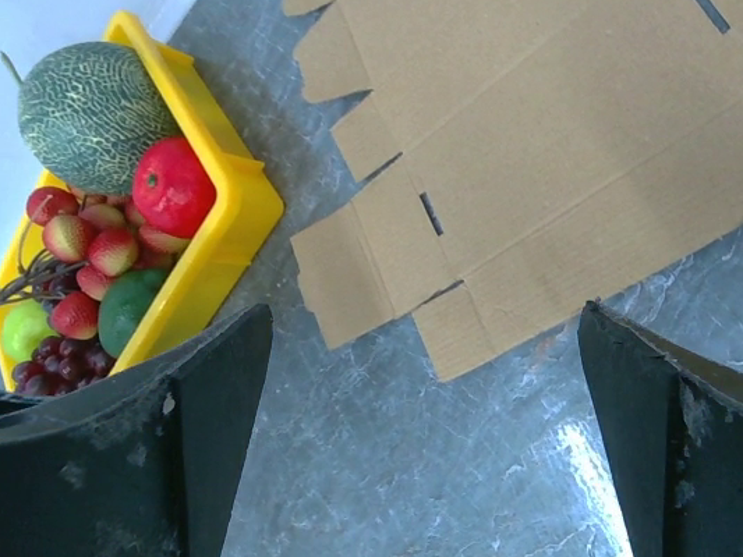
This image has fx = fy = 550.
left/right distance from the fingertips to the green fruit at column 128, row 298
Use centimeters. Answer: Left: 22.8 cm.
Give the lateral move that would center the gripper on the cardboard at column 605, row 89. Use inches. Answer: Right: 3.6 in.
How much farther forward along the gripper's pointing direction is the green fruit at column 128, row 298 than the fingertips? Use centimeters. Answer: 15.7 cm.
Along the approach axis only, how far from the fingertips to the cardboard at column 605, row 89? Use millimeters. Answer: 155 mm.
